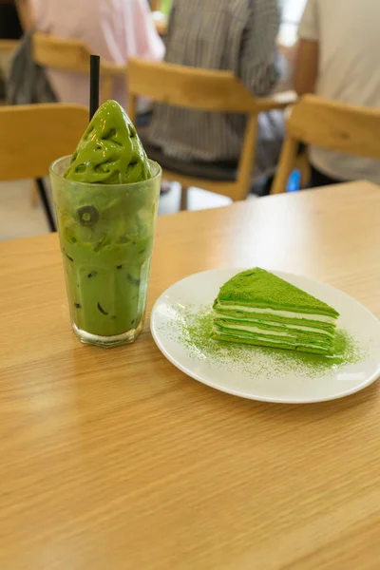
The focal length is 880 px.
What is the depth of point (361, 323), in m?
0.857
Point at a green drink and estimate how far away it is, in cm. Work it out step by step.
Pixel: (107, 227)
Edge pixels: (105, 345), (107, 102)
Size in the image = √((107 - 105)² + (345 - 102)²) = 243 px
Actual size ≈ 21.7 cm
Distance = focal length · actual size / size in the image = 880 · 21.7 / 243 = 78.6 cm
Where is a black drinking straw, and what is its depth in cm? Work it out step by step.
Pixel: (94, 84)
Edge pixels: (90, 120), (95, 55)
Size in the image = √((95 - 90)² + (120 - 55)²) = 65 px
Actual size ≈ 5.9 cm
Distance = focal length · actual size / size in the image = 880 · 5.9 / 65 = 79.9 cm
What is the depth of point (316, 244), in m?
1.073
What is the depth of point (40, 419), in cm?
72.5
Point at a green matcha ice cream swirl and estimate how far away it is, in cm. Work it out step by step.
Pixel: (109, 150)
Edge pixels: (101, 183), (121, 106)
Size in the image = √((121 - 101)² + (183 - 106)²) = 80 px
Actual size ≈ 7.0 cm
Distance = focal length · actual size / size in the image = 880 · 7.0 / 80 = 77.0 cm
